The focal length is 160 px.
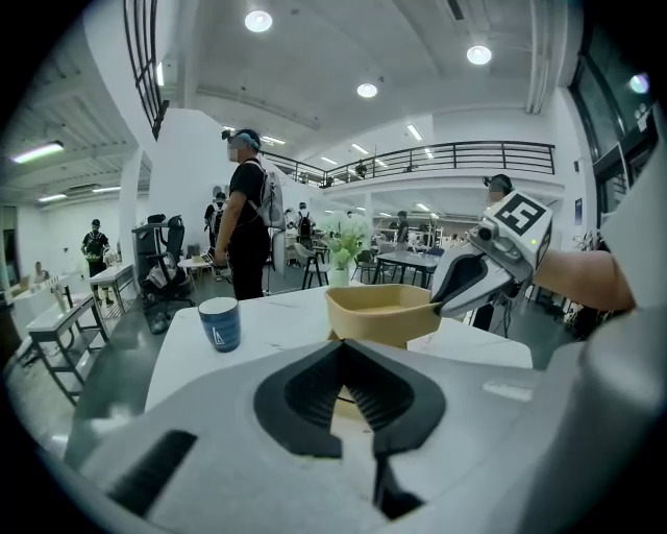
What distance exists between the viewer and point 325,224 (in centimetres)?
42.5

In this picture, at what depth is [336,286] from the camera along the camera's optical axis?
0.443 metres

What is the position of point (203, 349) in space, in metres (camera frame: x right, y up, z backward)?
(-0.274, -0.177, -0.240)

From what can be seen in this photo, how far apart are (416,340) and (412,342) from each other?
0.049 feet

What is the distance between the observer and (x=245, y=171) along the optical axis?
31.02 inches

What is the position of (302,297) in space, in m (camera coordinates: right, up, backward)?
(-0.123, -0.120, -0.542)

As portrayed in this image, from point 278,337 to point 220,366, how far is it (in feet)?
0.450

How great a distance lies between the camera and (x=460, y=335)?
33.6 centimetres

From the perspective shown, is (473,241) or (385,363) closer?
(385,363)

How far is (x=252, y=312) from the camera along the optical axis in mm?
413

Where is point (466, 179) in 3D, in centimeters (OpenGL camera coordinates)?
(300.8, 196.5, -280.3)

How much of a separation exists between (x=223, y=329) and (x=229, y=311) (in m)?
0.035

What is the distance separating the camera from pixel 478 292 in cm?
14.6

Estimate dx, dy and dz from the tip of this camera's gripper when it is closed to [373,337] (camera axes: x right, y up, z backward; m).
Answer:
(0.028, -0.020, -0.035)

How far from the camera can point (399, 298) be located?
0.270 metres

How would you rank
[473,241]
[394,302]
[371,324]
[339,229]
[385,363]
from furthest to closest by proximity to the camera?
[339,229]
[394,302]
[473,241]
[371,324]
[385,363]

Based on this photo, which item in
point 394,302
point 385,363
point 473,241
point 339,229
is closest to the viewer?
point 385,363

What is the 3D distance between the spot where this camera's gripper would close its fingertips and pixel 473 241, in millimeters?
216

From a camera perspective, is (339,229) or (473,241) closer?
(473,241)

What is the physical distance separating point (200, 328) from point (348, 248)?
0.442 meters

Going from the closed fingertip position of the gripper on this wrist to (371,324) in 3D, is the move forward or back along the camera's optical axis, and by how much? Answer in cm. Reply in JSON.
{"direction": "forward", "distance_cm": 3.3}

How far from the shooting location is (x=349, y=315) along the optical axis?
0.149 meters

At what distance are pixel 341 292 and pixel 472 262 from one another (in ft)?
0.636

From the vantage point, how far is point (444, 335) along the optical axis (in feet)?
1.130

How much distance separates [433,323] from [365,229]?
1.006ft
